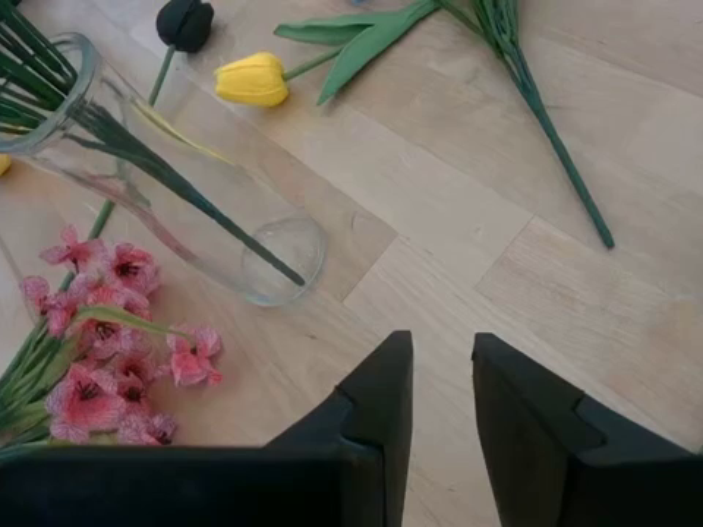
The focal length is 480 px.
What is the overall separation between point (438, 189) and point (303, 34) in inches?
6.17

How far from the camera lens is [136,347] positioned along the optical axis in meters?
0.281

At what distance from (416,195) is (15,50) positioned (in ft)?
0.573

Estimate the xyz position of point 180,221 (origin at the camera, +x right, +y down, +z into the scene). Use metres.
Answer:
(-0.076, -0.019, 0.223)

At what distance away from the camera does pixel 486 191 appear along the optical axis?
0.792ft

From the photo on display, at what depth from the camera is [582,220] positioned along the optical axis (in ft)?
0.706

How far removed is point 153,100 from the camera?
38.9cm

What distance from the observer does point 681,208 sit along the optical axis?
19.8cm

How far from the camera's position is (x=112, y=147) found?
0.591ft

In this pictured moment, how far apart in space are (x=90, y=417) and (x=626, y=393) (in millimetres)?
248

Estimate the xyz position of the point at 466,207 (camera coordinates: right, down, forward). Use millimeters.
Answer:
(60, -29, 243)

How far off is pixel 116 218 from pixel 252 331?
0.156 meters

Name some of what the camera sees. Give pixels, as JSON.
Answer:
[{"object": "clear glass vase", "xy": [186, 169]}]

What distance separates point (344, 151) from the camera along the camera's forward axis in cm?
29.1

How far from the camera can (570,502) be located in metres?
0.056

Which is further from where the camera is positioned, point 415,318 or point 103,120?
point 415,318

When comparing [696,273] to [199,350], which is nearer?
[696,273]

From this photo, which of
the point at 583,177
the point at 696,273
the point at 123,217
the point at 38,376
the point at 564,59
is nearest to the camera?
the point at 696,273
